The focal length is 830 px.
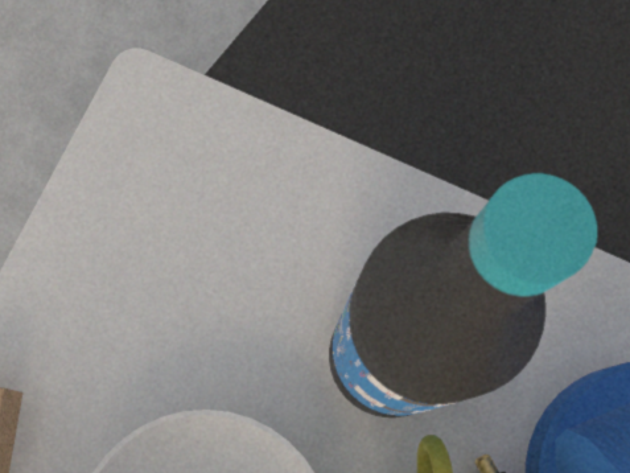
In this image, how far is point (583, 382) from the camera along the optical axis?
0.49 metres

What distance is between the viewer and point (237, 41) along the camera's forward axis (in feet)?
1.85

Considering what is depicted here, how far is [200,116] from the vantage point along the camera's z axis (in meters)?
0.55

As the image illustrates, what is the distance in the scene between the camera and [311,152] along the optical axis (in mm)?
545

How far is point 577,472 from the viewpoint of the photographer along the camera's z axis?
422 mm

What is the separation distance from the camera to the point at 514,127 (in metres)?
0.56

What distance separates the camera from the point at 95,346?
507 millimetres

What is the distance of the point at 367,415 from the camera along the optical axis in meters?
0.50
